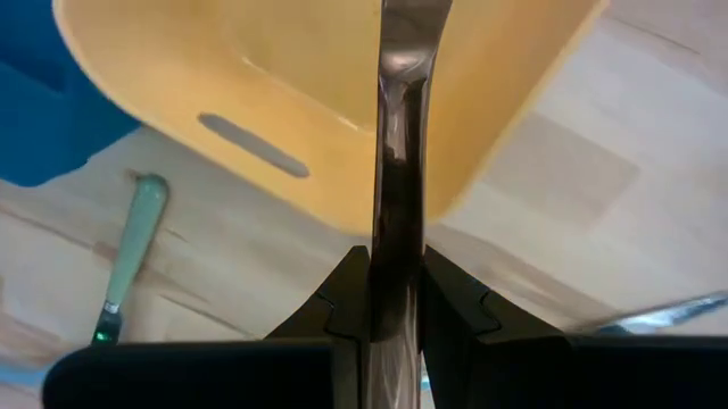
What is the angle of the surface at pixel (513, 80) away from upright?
approx. 4°
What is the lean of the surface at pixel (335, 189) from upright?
approx. 7°
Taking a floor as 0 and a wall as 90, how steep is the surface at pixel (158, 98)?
approx. 79°
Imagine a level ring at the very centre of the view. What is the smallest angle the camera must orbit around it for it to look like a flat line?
approx. 65°
